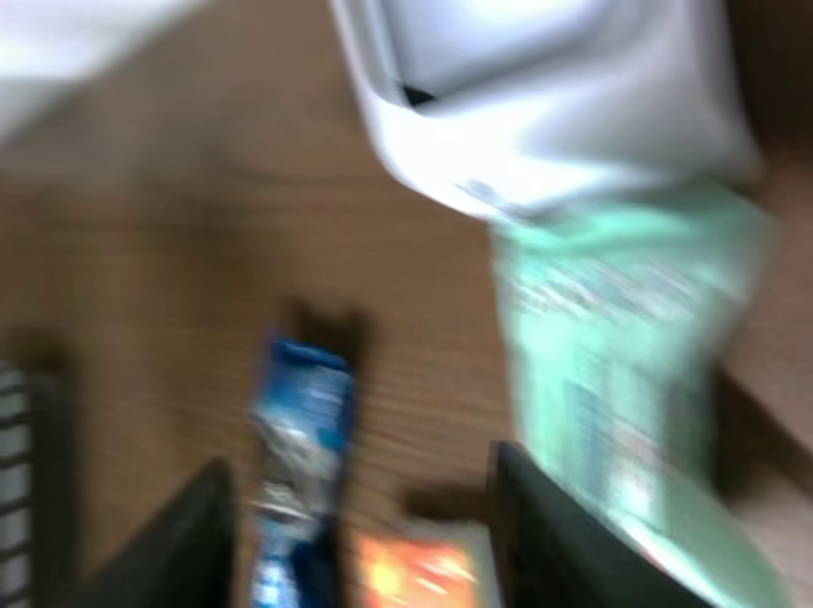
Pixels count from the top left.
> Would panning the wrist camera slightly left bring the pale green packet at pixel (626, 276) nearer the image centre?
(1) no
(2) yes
(1) no
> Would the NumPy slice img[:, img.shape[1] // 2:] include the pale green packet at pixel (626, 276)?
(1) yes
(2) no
(1) yes
